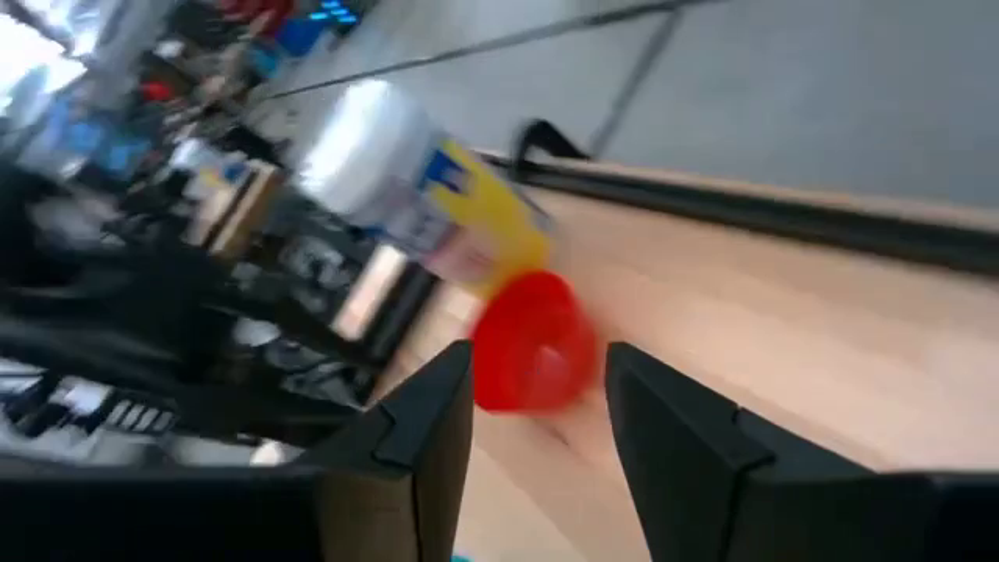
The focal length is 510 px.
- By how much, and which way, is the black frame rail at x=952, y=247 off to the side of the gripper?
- Right by 22.1 cm.
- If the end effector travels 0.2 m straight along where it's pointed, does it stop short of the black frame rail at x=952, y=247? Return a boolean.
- False
